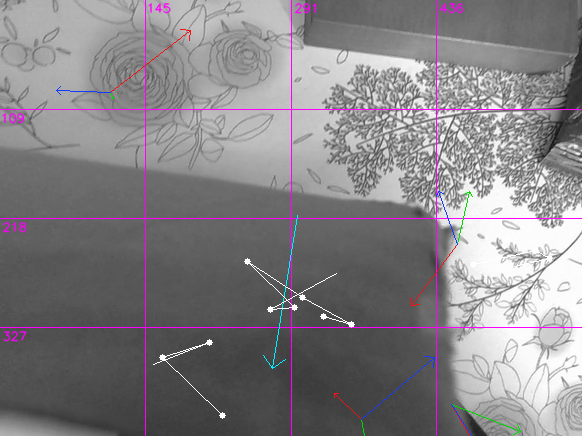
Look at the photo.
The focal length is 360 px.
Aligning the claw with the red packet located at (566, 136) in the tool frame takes 12.4 centimeters right and 3.7 centimeters up.
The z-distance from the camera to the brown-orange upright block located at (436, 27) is 14.6 centimeters.
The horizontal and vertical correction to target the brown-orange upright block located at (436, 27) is 5.9 centimeters right and 8.2 centimeters up.
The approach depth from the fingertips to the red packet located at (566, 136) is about 9.1 centimeters.
